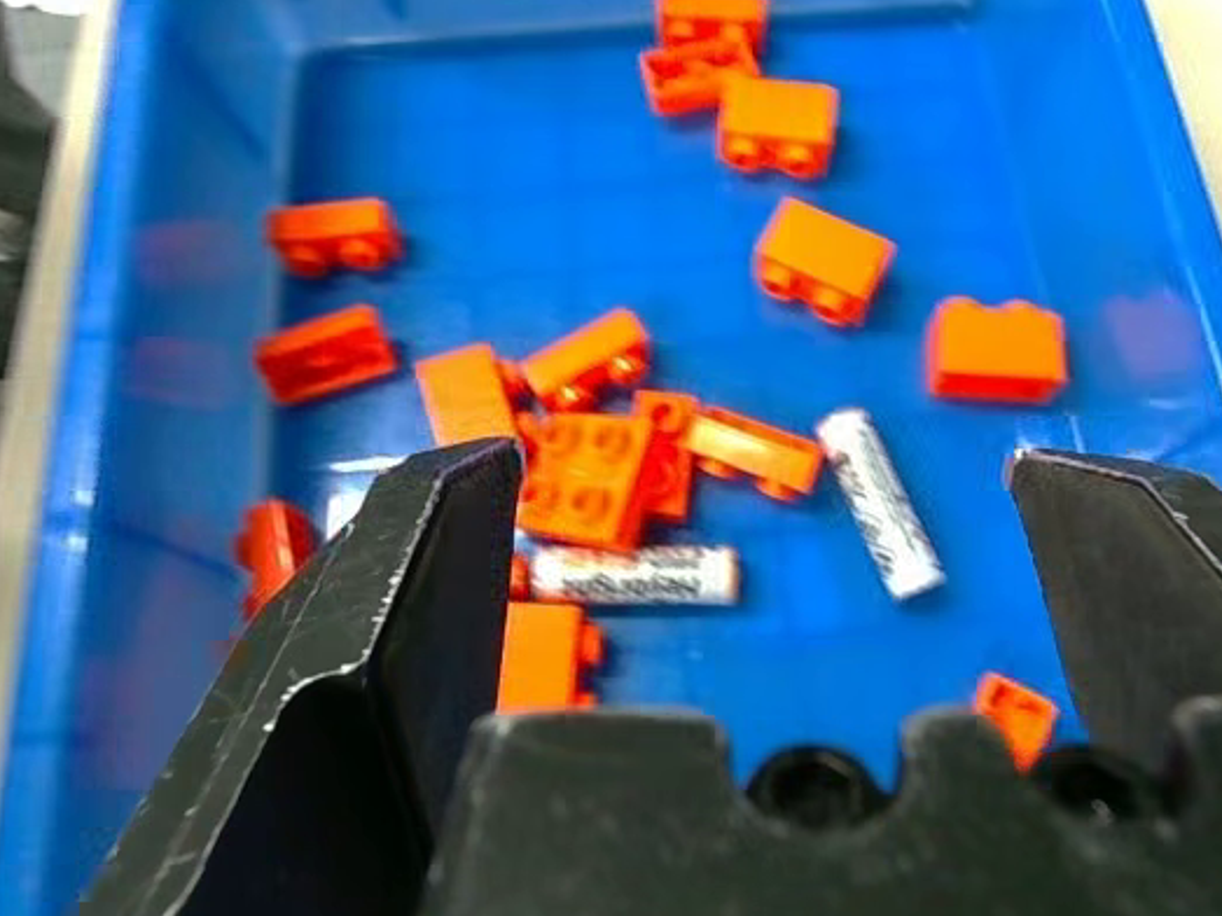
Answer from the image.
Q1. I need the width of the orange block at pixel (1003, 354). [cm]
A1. 2.4 centimeters.

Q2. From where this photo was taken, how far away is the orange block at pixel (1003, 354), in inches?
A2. 9.0 inches.

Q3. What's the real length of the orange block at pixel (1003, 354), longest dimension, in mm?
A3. 34 millimeters.

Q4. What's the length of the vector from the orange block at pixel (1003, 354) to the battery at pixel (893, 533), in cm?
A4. 5.4 centimeters.

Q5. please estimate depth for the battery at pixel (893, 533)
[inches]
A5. 8.6 inches.

